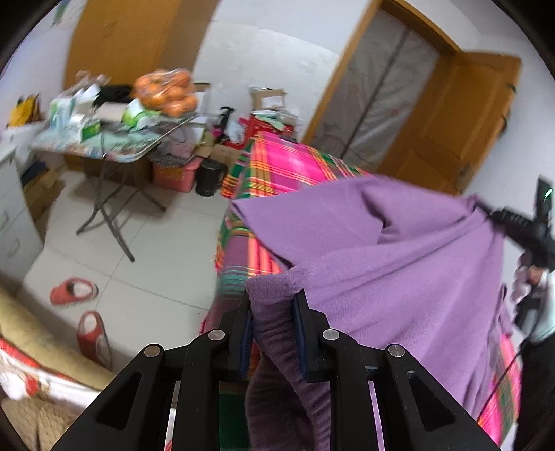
| the surface at (211, 248) camera depth (inches) | 42.1 |
| range delta the surface at (417, 167) minus the surface at (168, 354) (inches) | 46.8 |
| depth at the surface at (357, 210) (inches) | 9.8 |
| depth reading for the surface at (175, 221) (inches) | 43.4 |
| the surface at (298, 107) depth from viewpoint (inches) | 51.7 |
| the surface at (175, 221) distance from the surface at (417, 167) (inches) | 65.4 |
| the surface at (270, 86) z-depth (inches) | 47.9 |
